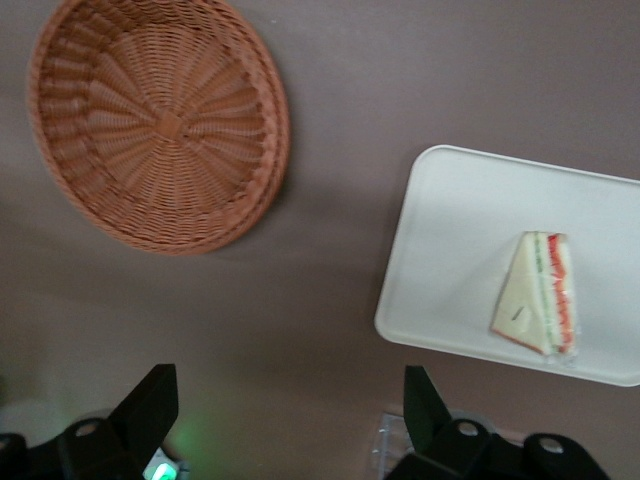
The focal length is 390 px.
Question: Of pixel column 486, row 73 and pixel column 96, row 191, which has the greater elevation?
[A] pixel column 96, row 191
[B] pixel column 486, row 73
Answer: A

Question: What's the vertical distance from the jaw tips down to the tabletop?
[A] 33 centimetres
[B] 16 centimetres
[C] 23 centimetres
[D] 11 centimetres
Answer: A

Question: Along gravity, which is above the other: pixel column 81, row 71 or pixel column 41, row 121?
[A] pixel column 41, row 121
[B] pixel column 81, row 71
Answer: A

